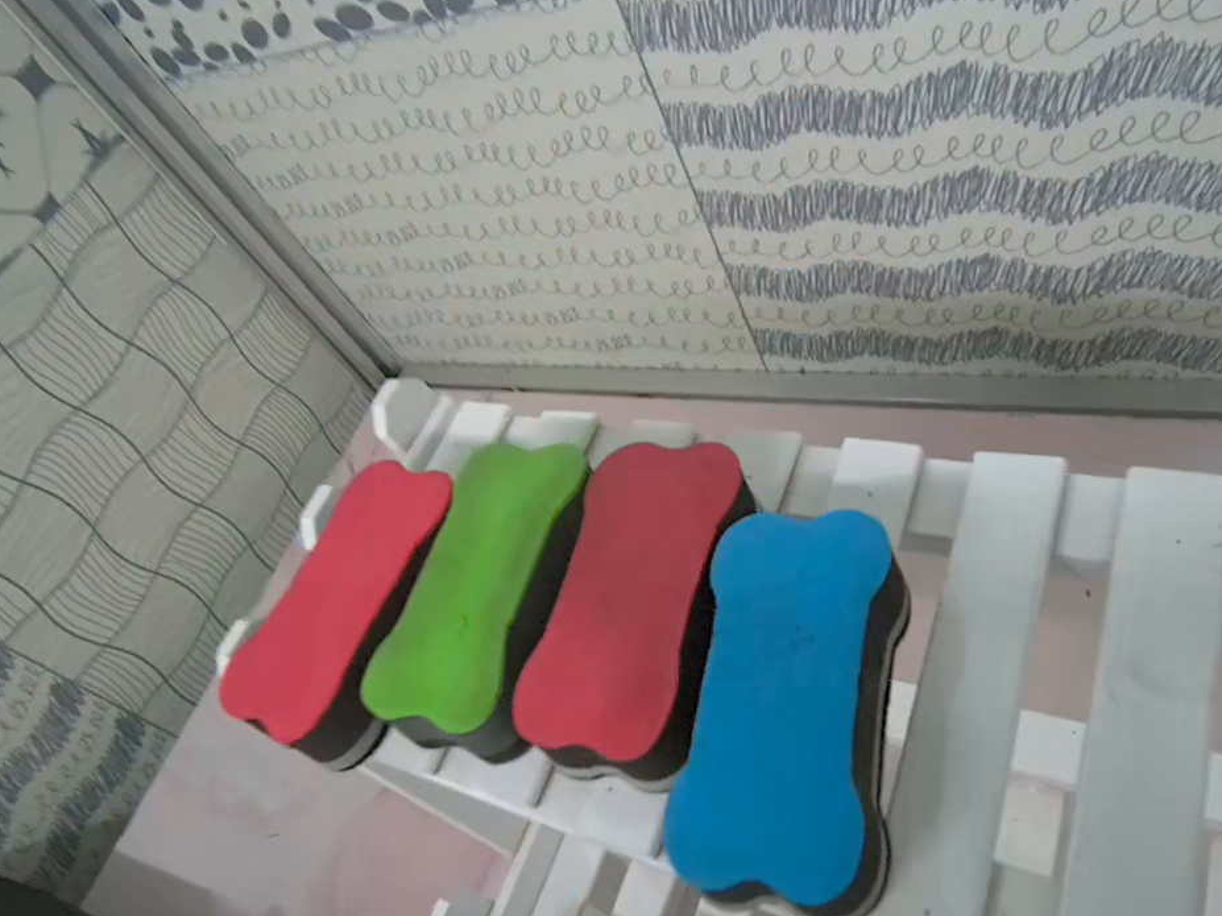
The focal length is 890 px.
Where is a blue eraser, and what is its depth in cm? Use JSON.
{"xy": [782, 711], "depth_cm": 16.2}
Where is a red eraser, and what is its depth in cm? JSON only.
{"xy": [630, 602], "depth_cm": 18.7}
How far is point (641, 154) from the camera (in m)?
0.530
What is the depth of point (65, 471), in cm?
61.4
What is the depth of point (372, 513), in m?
0.231
